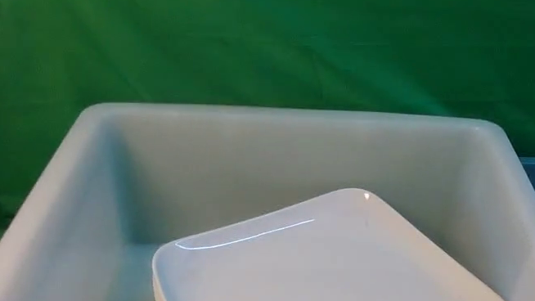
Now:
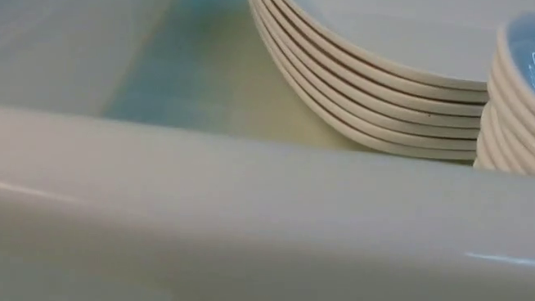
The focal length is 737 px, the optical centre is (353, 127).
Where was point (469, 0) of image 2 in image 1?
[333, 292]
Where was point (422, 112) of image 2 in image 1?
out of view
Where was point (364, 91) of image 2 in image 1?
out of view
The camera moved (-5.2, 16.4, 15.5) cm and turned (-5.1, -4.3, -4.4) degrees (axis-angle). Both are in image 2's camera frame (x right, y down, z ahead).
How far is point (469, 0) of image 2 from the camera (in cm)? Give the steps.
In image 1: (333, 292)
Lens distortion: small
With the camera's turn undone = (333, 292) rotated by (5.1, 4.3, 4.4) degrees = (378, 224)
Disparity in y = 224 - 0 = 224 px
Pixels from centre = 224 - 127 = 97 px
Depth = (focal length · move down - pixels from centre · move ahead) / disparity = (737 · 16.4 - 97 · 15.5) / 224 = (12086.8 - 1503.5) / 224 = 10583.3 / 224 = 47.2 cm
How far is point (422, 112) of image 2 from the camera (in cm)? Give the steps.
In image 1: out of view, so can't triangulate
Estimated depth ≈ 34.3 cm
